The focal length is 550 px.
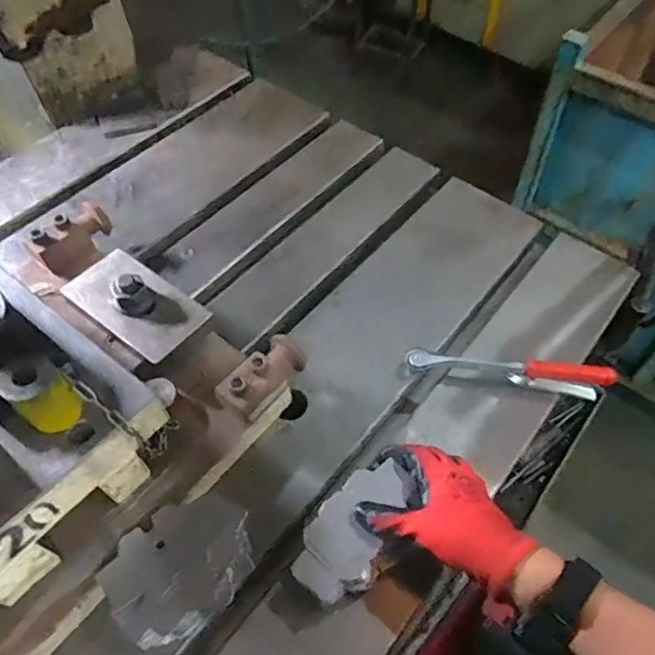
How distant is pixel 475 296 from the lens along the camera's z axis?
0.747 m

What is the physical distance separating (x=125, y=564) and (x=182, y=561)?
0.151ft

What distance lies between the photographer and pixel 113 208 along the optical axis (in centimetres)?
81.0

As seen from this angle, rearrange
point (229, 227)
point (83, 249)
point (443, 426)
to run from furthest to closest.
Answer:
1. point (229, 227)
2. point (83, 249)
3. point (443, 426)

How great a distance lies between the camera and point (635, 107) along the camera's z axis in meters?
1.493

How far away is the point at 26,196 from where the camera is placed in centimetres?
82.6

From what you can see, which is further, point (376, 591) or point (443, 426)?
point (443, 426)

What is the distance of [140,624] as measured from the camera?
44.4cm

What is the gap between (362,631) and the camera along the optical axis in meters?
0.479

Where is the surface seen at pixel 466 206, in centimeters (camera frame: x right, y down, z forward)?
(20.2, -17.4, 79.9)

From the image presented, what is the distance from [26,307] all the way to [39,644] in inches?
11.43

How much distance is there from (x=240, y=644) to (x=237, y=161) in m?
0.674

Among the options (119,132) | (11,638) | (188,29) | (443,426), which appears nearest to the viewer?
(11,638)

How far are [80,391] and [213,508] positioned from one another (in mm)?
151

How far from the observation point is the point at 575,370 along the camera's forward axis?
0.586 metres

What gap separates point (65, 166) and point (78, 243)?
23.9 cm

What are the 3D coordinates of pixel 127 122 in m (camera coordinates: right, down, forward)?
(-0.319, -0.329, 0.933)

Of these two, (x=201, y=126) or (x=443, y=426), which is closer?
(x=443, y=426)

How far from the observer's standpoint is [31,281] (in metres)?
0.684

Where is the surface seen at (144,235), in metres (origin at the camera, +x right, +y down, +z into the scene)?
(-0.245, -0.123, 0.771)

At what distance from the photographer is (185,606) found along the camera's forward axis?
45.0cm

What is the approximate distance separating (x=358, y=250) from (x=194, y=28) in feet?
6.923

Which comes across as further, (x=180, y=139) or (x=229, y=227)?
(x=180, y=139)
